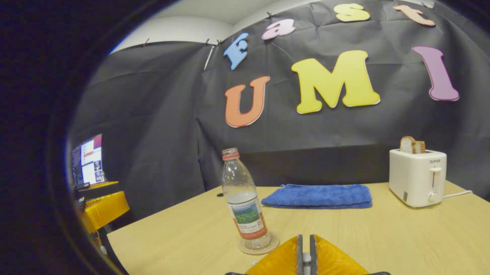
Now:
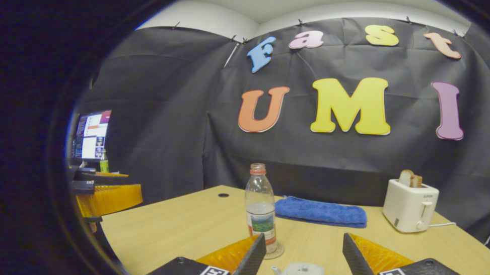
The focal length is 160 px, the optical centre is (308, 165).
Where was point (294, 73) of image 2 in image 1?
[272, 62]
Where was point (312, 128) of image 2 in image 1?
[299, 111]
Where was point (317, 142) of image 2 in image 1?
[306, 123]
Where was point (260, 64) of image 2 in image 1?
[238, 60]
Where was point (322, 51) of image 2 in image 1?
[295, 35]
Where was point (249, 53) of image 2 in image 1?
[225, 52]
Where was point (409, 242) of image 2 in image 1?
[424, 218]
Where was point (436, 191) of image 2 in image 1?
[443, 155]
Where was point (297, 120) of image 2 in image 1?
[283, 105]
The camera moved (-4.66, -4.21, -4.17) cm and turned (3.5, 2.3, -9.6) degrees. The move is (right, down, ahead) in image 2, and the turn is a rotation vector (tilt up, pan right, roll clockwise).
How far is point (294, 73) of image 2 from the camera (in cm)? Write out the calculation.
Match in image 1: (272, 62)
Lens distortion: too large to triangulate
Depth by eye ~ 79.0 cm
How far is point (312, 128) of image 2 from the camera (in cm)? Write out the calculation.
Match in image 1: (299, 111)
Lens distortion: too large to triangulate
Depth by eye ~ 73.8 cm
